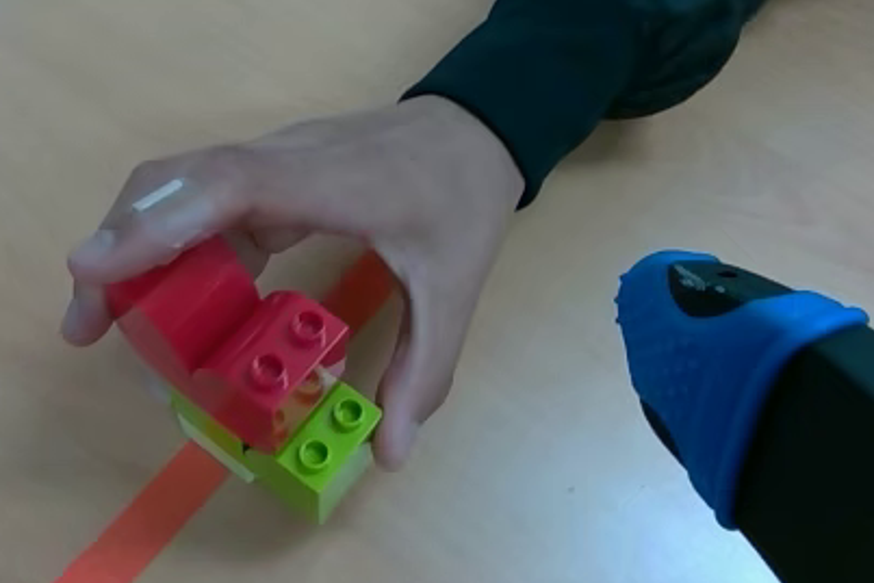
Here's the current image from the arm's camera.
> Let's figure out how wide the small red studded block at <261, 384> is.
4.4 cm.
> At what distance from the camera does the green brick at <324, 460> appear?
24.7 cm.
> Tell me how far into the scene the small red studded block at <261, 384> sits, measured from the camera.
22.4 cm.
